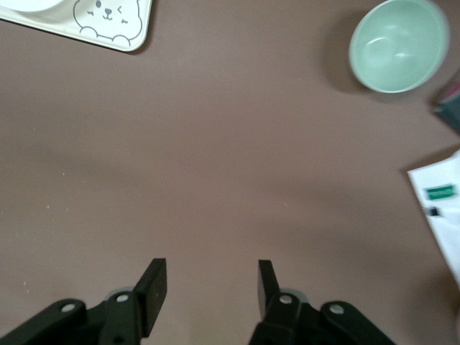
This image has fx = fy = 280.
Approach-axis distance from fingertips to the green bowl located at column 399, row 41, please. 10.6 inches
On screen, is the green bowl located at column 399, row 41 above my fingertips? yes
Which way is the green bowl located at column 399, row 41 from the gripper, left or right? right
